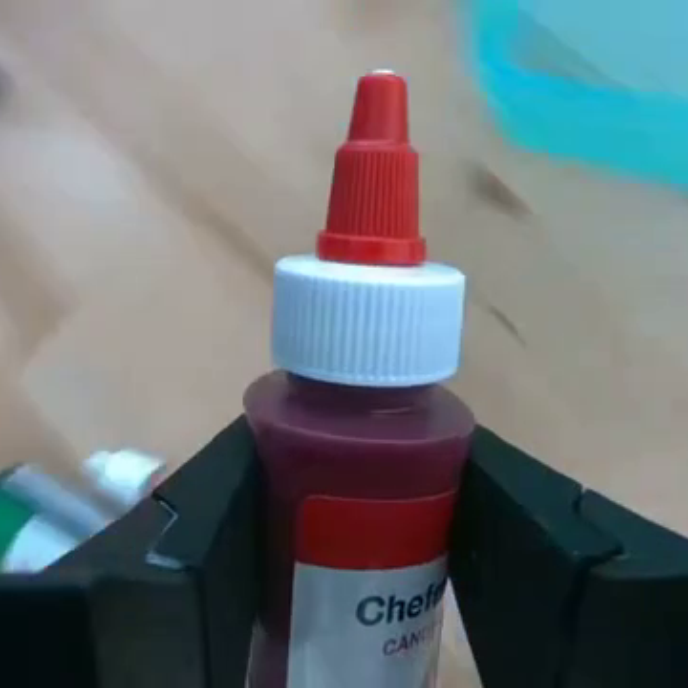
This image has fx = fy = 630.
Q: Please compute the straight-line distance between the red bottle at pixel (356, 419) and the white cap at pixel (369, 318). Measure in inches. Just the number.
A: 0.5
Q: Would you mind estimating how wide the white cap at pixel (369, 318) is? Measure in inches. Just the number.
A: 0.6
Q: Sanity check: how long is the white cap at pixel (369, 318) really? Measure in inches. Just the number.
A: 1.0
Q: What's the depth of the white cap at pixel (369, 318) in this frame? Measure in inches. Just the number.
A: 3.2
